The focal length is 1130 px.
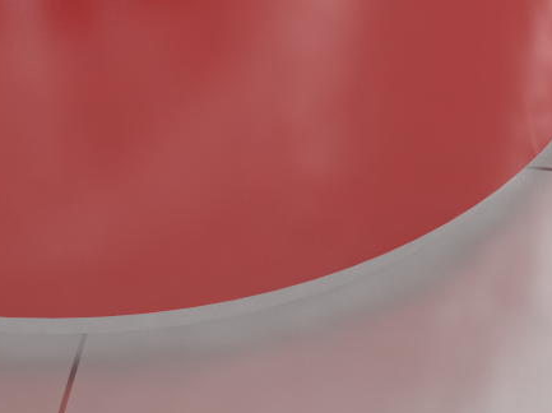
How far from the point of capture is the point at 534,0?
1.86m

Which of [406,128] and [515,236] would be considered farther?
[515,236]

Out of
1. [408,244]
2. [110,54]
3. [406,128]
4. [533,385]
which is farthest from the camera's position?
[408,244]

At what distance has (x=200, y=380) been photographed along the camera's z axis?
1984mm

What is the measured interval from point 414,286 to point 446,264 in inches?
3.5

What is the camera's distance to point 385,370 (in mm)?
2002

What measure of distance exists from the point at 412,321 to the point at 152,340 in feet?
1.56

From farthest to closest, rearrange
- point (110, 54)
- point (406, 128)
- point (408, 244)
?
point (408, 244) → point (406, 128) → point (110, 54)

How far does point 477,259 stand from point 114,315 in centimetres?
71

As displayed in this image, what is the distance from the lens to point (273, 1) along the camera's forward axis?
61.6 inches

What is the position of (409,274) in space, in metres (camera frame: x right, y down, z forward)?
(0.26, 0.13, 2.16)

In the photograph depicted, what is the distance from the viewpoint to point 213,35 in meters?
1.58

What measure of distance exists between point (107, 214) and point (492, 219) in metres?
0.85

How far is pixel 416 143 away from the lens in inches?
74.9

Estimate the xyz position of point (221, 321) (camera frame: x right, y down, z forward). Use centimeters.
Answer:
(-10, 21, 208)

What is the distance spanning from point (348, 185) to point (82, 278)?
465 millimetres

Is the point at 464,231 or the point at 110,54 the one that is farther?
the point at 464,231

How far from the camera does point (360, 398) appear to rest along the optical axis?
1959mm

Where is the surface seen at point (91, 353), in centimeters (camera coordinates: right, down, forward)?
(-33, 26, 202)

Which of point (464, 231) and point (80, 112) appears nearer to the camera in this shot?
point (80, 112)

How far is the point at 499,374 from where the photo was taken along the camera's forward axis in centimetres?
200

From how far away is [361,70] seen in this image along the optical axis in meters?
1.72

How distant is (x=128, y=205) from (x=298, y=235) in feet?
1.01
